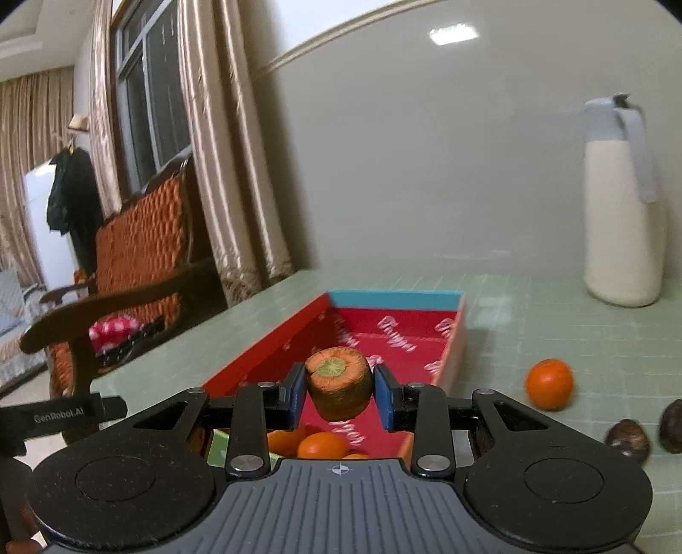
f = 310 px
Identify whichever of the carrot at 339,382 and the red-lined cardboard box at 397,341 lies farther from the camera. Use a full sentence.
Of the carrot at 339,382 and the red-lined cardboard box at 397,341, the more remote from the camera is the red-lined cardboard box.
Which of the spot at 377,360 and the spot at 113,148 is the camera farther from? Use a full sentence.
Looking at the spot at 377,360 and the spot at 113,148, the one further back is the spot at 113,148.
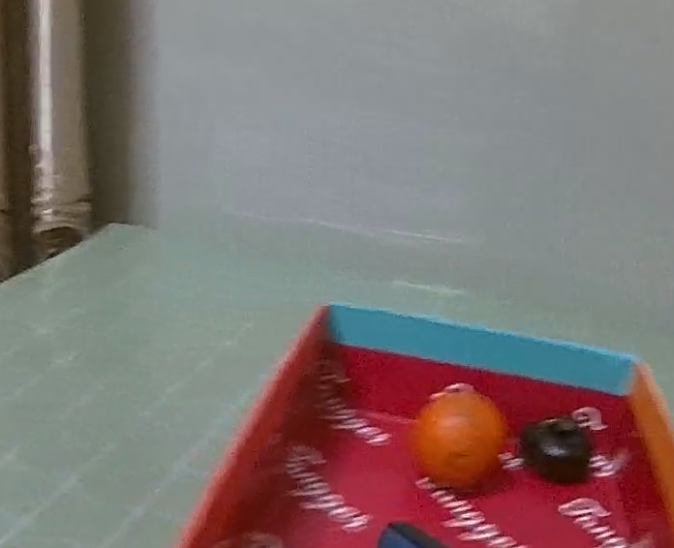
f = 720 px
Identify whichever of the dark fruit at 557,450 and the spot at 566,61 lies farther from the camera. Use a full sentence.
Of the dark fruit at 557,450 and the spot at 566,61, the more remote from the camera is the spot at 566,61.
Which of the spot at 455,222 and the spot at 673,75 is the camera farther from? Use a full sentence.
Looking at the spot at 455,222 and the spot at 673,75, the one further back is the spot at 455,222.
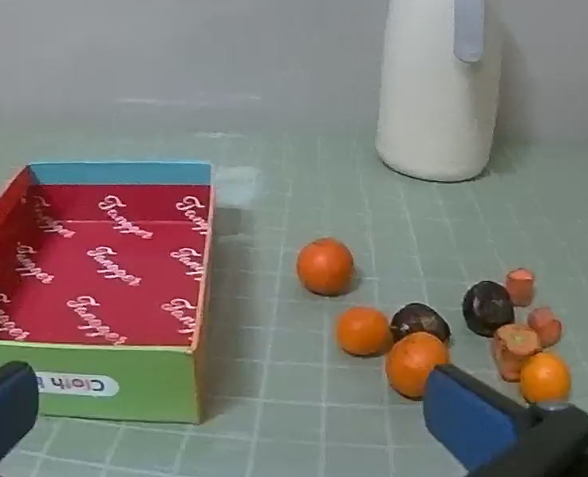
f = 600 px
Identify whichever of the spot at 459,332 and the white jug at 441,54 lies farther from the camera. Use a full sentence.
Of the spot at 459,332 and the white jug at 441,54, the more remote from the camera is the white jug at 441,54.
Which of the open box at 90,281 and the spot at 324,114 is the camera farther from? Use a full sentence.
Looking at the open box at 90,281 and the spot at 324,114, the one further back is the spot at 324,114.
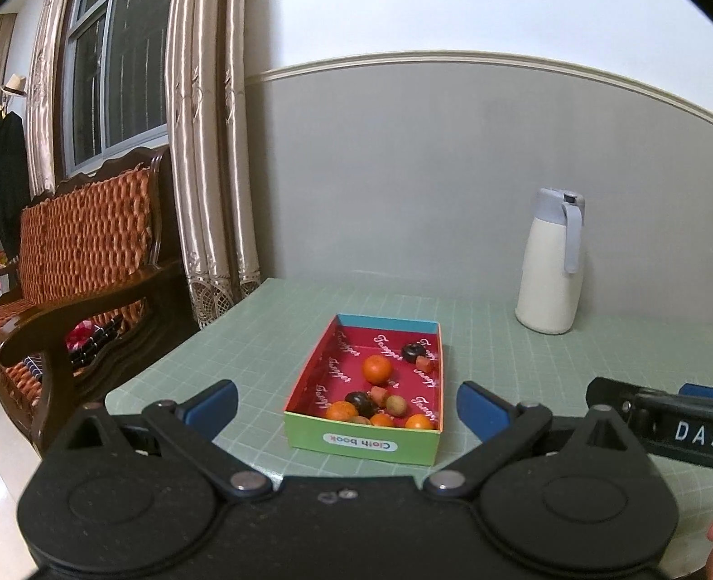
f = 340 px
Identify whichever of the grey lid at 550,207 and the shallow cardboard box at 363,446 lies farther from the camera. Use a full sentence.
Of the grey lid at 550,207 and the shallow cardboard box at 363,446, the more remote from the camera is the grey lid.
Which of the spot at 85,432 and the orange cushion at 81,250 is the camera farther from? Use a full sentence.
Looking at the spot at 85,432 and the orange cushion at 81,250, the one further back is the orange cushion at 81,250.
